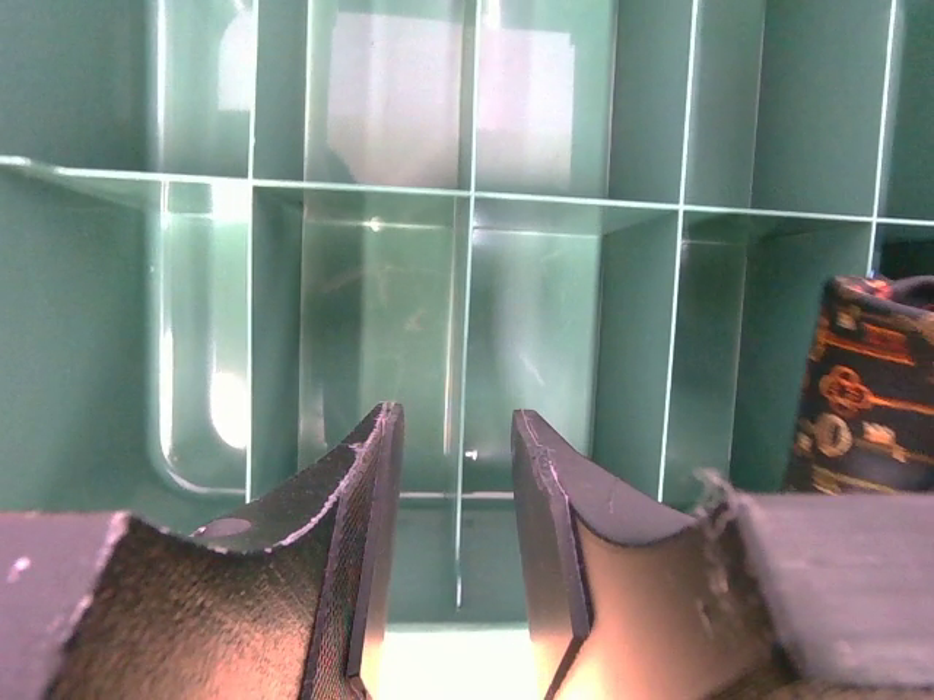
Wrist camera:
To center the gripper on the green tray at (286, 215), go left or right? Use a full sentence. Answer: Relative to my fingers, the green tray at (286, 215) is on my left.
